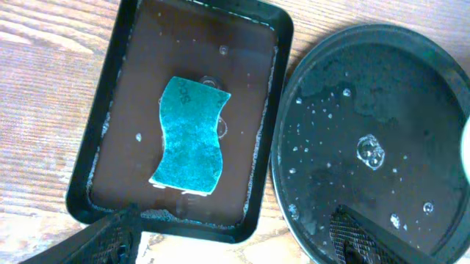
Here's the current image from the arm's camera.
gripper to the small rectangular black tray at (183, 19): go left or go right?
left
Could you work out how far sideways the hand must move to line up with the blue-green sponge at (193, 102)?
left 46 mm
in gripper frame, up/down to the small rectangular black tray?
up 69 mm
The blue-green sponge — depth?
about 255 mm
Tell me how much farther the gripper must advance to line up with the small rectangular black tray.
about 241 mm
